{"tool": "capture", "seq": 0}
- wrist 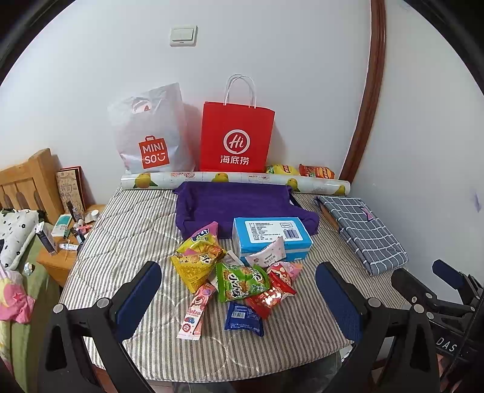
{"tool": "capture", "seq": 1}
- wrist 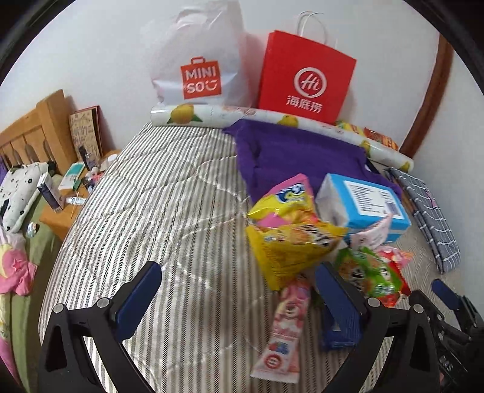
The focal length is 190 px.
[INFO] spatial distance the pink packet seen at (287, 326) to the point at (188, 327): 3.5 in
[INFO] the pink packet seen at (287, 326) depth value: 5.2 in
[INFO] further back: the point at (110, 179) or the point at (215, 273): the point at (110, 179)
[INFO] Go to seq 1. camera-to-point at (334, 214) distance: 8.7 in
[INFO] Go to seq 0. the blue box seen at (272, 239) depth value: 13.8 in
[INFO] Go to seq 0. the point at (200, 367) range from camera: 7.3 in
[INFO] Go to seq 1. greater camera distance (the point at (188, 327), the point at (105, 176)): the point at (105, 176)
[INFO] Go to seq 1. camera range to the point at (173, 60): 11.6 in
